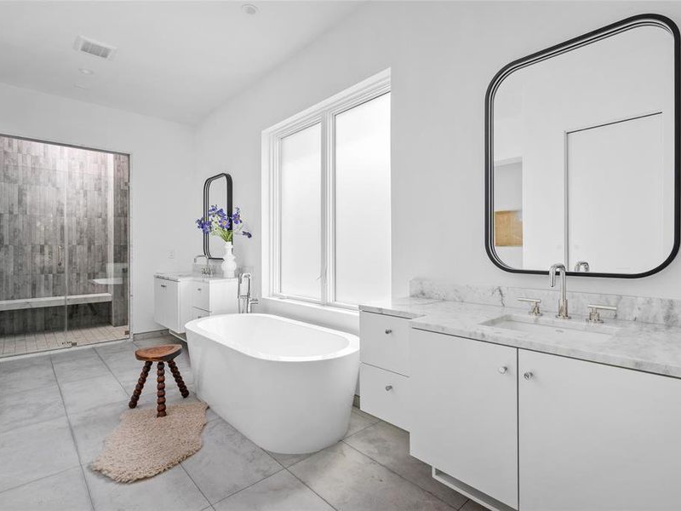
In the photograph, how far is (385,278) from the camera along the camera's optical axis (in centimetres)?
263

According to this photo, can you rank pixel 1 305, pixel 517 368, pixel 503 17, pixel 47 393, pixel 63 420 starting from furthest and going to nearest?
pixel 1 305 > pixel 47 393 > pixel 63 420 > pixel 503 17 > pixel 517 368

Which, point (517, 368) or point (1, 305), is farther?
point (1, 305)

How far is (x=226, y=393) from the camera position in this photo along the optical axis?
92.9 inches

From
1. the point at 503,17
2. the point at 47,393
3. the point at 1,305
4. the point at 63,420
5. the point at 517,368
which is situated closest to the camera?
the point at 517,368

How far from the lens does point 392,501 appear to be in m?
1.64

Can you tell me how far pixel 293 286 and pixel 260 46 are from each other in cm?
207

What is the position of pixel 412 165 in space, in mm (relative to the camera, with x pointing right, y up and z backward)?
(441, 547, -2236)

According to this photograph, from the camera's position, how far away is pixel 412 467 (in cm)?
188

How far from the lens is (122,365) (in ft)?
11.9

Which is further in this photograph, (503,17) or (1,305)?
(1,305)

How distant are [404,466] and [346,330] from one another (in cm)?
102

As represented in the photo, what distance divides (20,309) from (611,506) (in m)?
5.09

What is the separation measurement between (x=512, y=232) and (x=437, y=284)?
0.50 metres

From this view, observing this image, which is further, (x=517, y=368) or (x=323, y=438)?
(x=323, y=438)

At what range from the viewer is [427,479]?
5.85 ft

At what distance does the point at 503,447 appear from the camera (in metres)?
1.22

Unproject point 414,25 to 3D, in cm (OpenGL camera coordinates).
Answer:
(45, 138, -221)

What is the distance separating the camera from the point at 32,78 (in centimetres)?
371

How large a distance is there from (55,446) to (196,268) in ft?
8.71

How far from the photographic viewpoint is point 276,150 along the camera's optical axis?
3.67 metres

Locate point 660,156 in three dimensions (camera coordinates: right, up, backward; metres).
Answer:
(1.19, 0.37, -1.33)

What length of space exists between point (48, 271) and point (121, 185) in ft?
4.00
